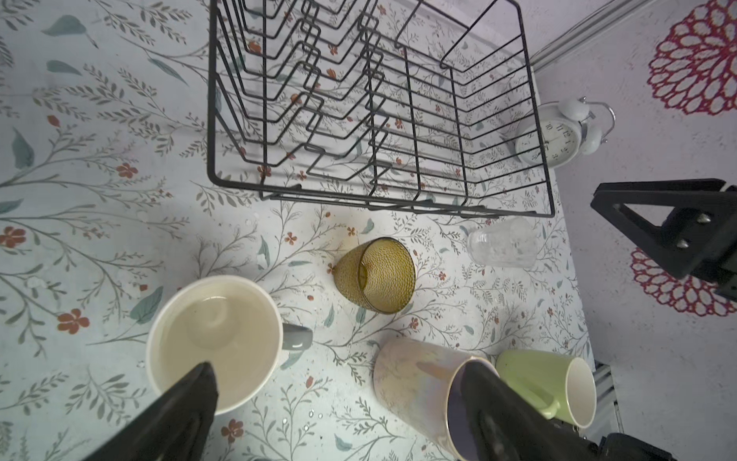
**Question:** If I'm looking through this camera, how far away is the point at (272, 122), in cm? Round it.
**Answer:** It's 30 centimeters away.

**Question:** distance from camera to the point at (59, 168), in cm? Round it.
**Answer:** It's about 20 centimeters away.

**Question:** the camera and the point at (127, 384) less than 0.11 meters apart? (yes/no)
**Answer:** no

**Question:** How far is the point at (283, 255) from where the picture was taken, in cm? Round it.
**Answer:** Roughly 29 centimeters from the viewpoint.

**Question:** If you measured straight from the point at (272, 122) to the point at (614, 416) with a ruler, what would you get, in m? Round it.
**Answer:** My estimate is 0.85 meters.

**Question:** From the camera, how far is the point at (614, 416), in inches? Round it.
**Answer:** It's about 24 inches away.

